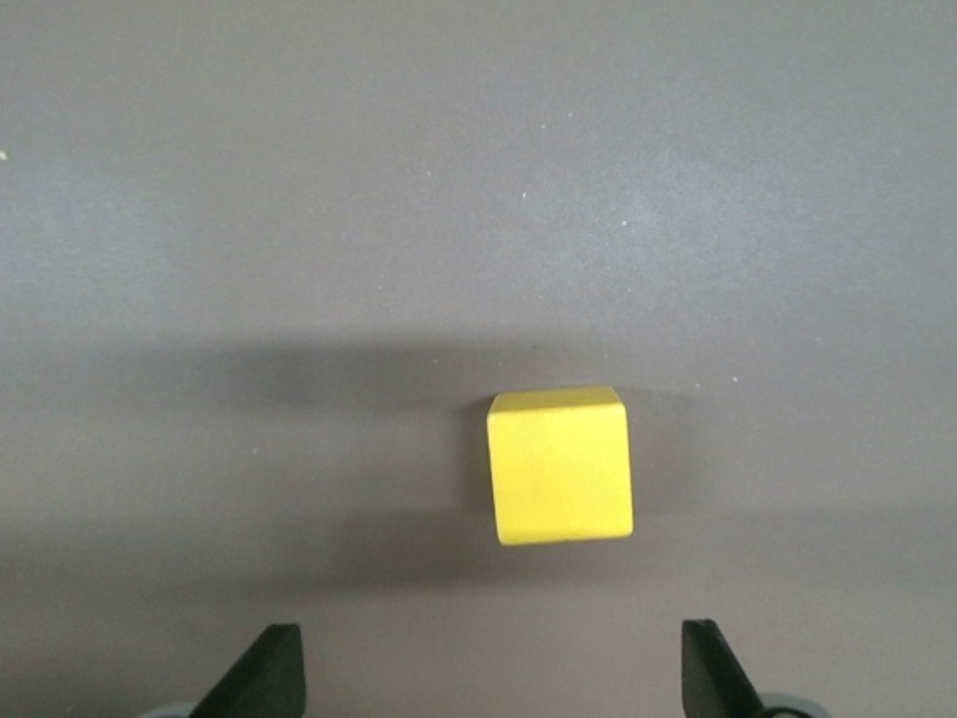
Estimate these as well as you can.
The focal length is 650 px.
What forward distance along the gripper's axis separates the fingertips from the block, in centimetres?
6.6 centimeters

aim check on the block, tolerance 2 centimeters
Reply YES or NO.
NO

